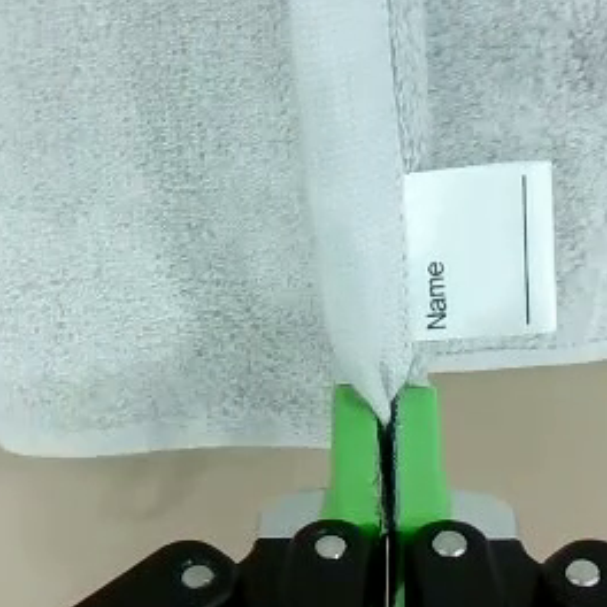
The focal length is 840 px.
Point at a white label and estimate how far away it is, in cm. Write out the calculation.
Pixel: (479, 224)
Edges: (477, 166), (483, 336)
Apparent span = √((483 - 477)² + (336 - 166)²) = 170 px
True span ≈ 3.8 cm
Depth = focal length · true span / apparent span = 840 · 3.8 / 170 = 18.8 cm
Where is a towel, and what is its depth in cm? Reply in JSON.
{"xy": [233, 28], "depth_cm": 17.6}
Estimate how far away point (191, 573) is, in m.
0.099
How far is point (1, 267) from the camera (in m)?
0.189
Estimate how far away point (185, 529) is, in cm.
22.5
